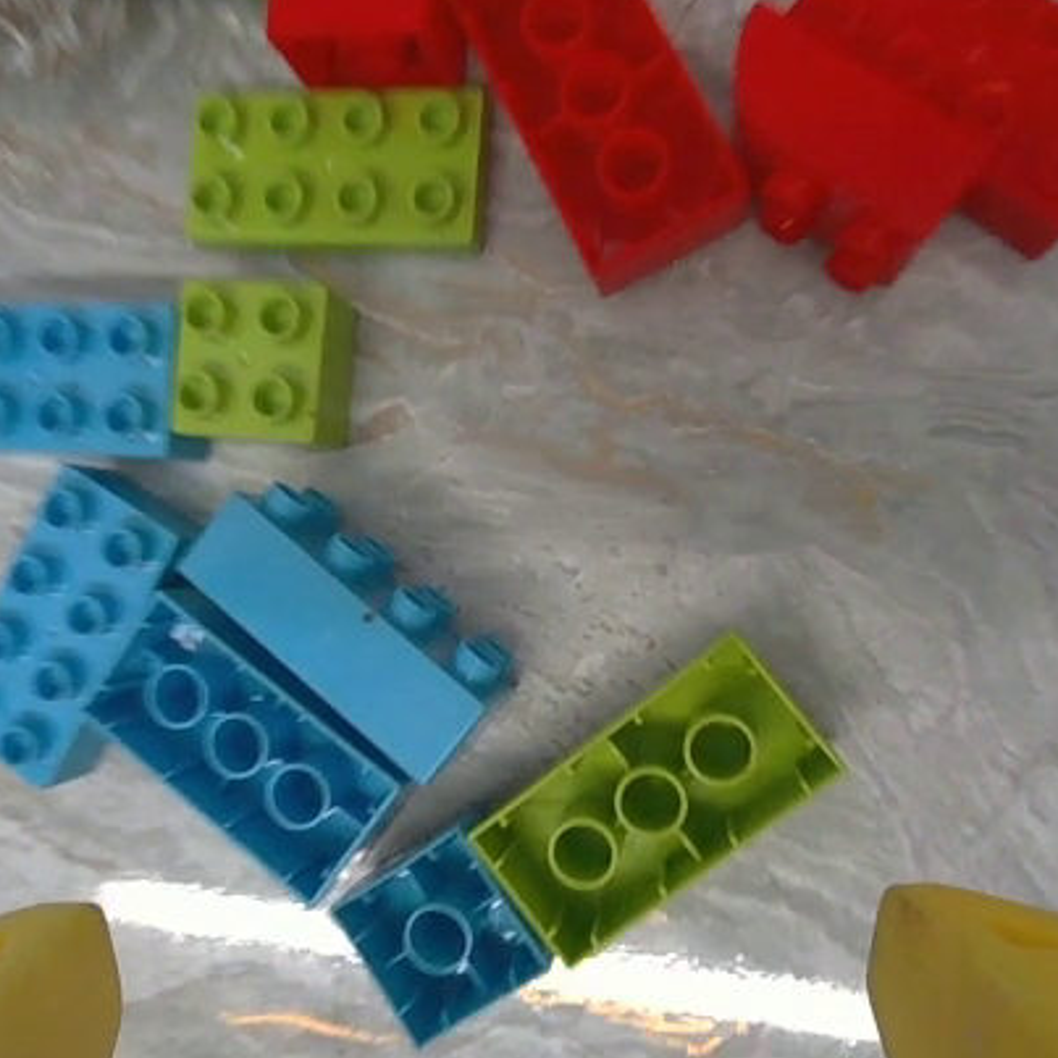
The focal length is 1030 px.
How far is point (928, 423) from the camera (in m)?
0.198
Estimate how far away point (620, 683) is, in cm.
21.0
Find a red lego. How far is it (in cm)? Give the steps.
Pixel: (358, 1)
Edges: (269, 6), (447, 6)
Size in the image = 447 - 269 = 178 px
True size ≈ 3.4 cm
Distance = focal length * true size / size in the image = 1030 * 3.4 / 178 = 19.7 cm
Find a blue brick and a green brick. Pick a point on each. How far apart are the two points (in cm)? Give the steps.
Blue brick: pixel (311, 592), depth ≈ 19.1 cm
Green brick: pixel (707, 757), depth ≈ 19.1 cm
Offset in the image plane ≈ 8.0 cm
Depth offset = 19.1 - 19.1 = 0.0 cm
Distance = sqrt(offset in the image plane^2 + depth offset^2) = sqrt(8.0^2 + 0.0^2) = 8.0 cm
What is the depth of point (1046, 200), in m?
0.175
